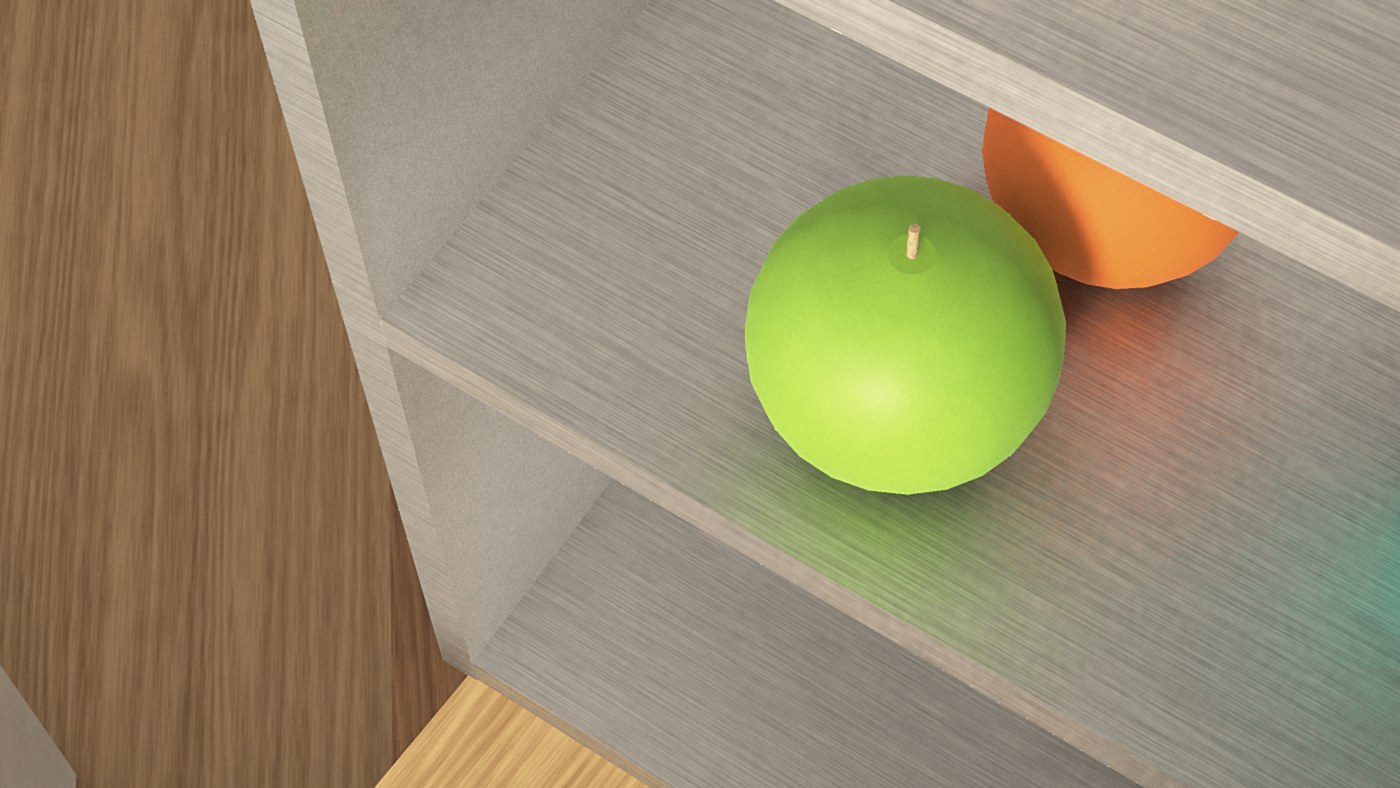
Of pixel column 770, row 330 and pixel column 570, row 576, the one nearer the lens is pixel column 770, row 330.
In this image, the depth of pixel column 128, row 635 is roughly 179 centimetres.
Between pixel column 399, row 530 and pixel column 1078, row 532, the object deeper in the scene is pixel column 399, row 530.
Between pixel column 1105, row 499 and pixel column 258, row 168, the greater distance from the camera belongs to pixel column 258, row 168.
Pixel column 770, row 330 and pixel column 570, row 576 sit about 28 centimetres from each other.
